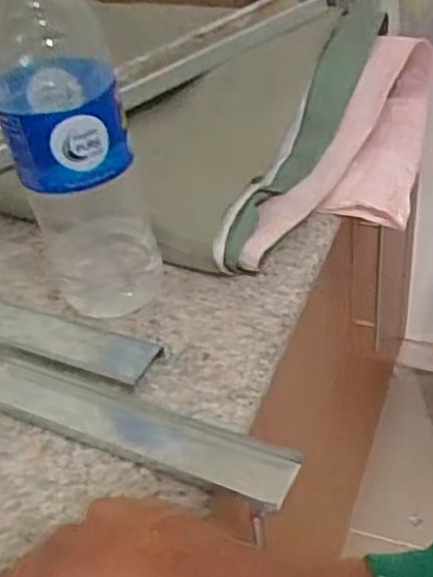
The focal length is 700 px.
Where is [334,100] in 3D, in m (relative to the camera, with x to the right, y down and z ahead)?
(0.111, -0.176, 0.657)

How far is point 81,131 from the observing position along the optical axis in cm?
42.6

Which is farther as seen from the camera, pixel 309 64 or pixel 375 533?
pixel 375 533

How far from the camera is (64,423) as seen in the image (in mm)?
447

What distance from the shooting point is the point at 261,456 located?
41.2cm

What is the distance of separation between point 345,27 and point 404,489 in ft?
3.191

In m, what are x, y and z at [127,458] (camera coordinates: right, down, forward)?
(-0.054, 0.104, 0.425)

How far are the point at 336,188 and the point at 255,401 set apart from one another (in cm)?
23.4

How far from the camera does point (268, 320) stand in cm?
50.3

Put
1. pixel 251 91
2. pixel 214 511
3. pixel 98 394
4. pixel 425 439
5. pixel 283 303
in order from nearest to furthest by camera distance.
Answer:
pixel 214 511 → pixel 98 394 → pixel 283 303 → pixel 251 91 → pixel 425 439

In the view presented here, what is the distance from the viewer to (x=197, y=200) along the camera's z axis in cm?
70.1

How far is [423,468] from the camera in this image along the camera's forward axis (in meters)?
1.415

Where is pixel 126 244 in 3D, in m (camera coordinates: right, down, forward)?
(-0.069, -0.034, 0.548)

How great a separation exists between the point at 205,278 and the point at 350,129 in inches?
8.23

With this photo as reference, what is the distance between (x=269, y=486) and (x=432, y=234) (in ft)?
3.373

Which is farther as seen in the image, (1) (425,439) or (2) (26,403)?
(1) (425,439)

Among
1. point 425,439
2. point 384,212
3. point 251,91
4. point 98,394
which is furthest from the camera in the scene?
point 425,439

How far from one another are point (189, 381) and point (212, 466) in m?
0.077

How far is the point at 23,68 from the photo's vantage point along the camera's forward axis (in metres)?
0.420

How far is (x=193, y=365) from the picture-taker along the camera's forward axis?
0.479m

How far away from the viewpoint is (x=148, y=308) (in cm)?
52.6

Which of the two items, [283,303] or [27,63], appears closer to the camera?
[27,63]

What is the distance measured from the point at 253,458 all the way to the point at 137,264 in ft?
0.646
